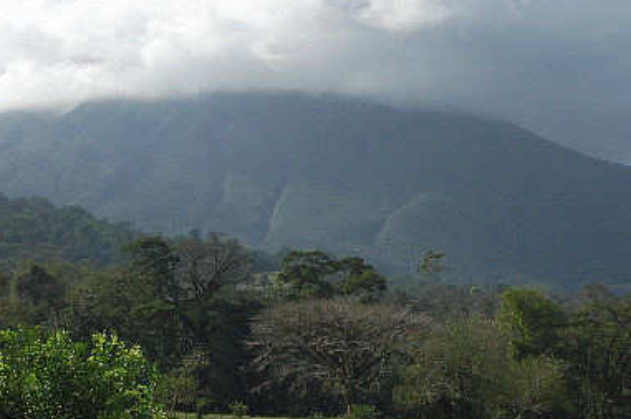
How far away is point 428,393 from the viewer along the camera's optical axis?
56.8 m

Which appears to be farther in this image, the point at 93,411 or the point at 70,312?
the point at 70,312

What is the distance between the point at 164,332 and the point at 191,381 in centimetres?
1109

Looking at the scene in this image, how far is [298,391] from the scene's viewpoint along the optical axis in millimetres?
65022

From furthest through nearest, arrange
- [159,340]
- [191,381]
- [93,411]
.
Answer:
1. [159,340]
2. [191,381]
3. [93,411]

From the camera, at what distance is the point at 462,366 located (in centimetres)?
5945

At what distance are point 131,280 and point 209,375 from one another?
1273cm

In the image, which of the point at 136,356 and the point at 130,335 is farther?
the point at 130,335

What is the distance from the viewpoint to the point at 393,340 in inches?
2444

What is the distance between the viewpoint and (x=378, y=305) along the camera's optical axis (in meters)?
66.4

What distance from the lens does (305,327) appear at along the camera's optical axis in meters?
62.0

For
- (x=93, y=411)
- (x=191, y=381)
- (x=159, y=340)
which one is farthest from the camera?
(x=159, y=340)

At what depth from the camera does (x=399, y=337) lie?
62076mm

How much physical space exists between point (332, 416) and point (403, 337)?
7.09 metres

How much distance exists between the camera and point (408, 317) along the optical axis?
2513 inches

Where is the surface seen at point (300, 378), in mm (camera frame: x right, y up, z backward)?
(-914, -11205, -61913)

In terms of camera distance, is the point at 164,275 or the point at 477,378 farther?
the point at 164,275

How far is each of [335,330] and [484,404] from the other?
35.8 feet

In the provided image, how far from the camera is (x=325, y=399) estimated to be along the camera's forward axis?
6582 cm

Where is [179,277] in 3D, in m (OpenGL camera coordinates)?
(-10.82, -5.43, -75.14)

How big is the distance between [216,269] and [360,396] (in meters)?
18.3

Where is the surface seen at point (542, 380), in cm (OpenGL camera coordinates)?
(1501, -1128, -6042)

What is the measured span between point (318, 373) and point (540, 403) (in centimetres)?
1480
